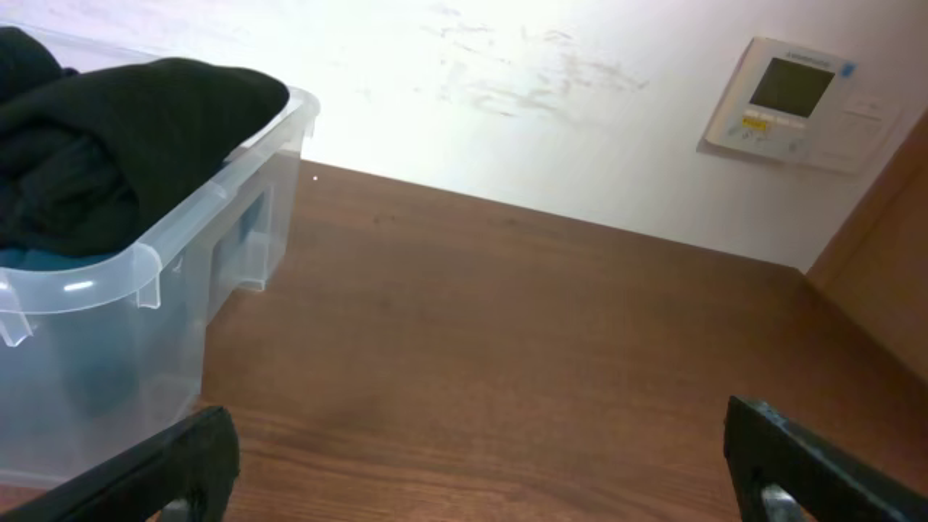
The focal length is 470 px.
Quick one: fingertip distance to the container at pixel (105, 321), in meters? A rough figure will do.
approx. 0.15 m
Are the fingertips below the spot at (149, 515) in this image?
no
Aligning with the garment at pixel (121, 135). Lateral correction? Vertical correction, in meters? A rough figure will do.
left: 0.15 m, up: 0.04 m
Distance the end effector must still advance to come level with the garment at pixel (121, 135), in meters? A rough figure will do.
approx. 0.14 m
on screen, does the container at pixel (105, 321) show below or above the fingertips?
above
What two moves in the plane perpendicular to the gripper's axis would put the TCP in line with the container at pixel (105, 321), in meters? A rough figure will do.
left: 0.13 m, down: 0.02 m
